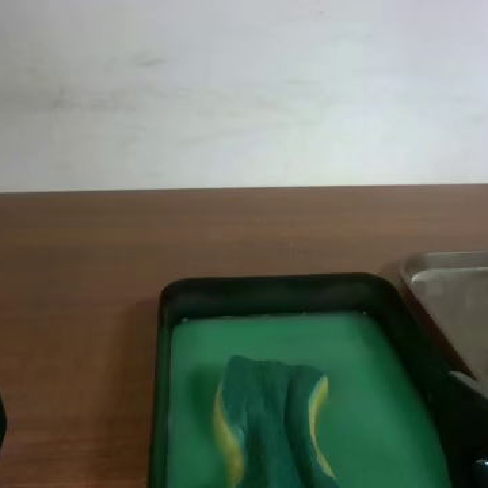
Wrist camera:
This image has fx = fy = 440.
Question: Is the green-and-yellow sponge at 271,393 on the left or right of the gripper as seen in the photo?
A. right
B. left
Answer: A.

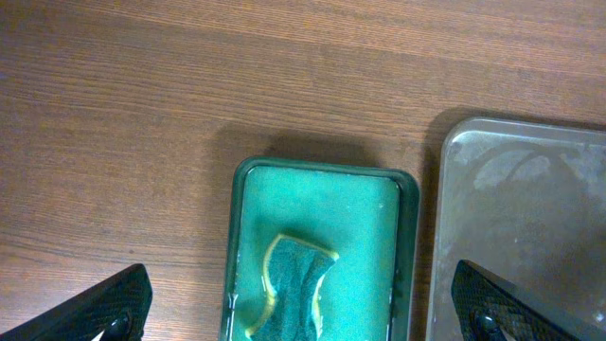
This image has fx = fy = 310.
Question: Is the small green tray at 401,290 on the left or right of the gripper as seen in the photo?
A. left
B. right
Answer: B.

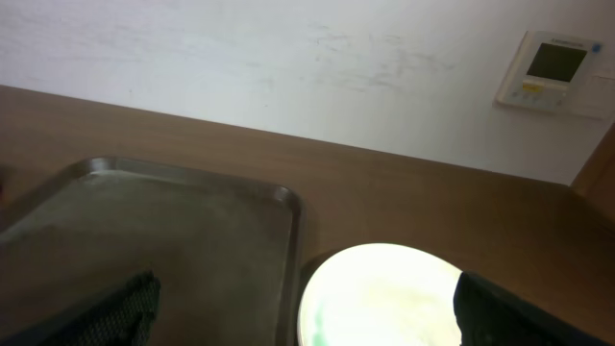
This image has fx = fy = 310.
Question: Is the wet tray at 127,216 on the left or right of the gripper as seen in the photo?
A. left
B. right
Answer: A.

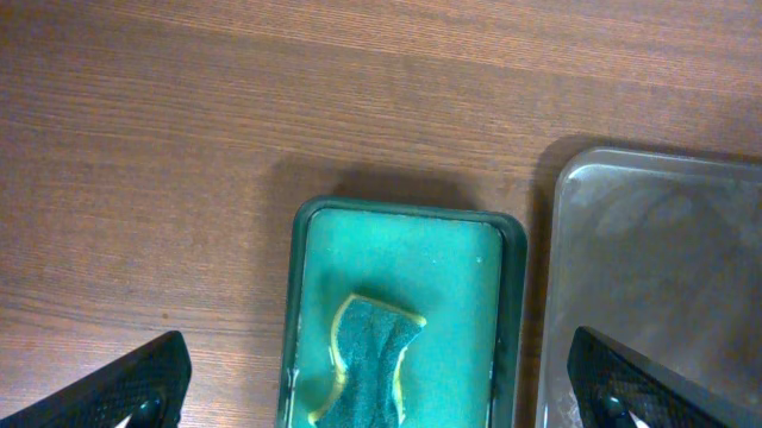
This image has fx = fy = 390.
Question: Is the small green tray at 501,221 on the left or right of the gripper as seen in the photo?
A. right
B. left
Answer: A.

